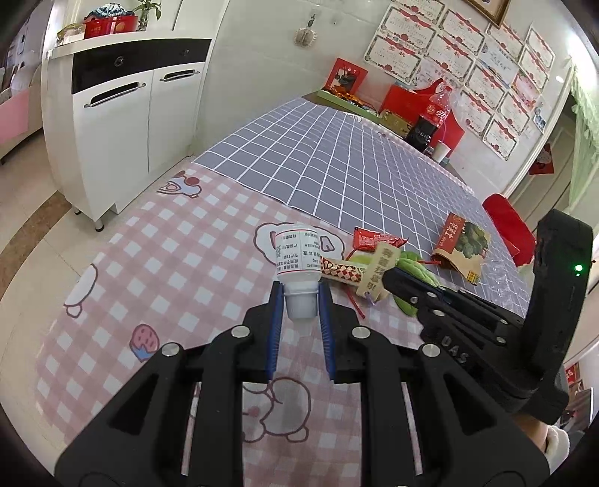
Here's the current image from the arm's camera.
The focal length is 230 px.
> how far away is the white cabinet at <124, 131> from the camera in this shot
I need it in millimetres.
712 millimetres
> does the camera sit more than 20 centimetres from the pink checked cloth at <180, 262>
no
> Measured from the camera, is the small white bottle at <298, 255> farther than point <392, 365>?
yes
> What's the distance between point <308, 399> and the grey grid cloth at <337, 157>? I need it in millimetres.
390 millimetres
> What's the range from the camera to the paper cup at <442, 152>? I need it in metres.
0.854 metres
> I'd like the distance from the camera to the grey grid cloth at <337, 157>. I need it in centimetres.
41.8 centimetres
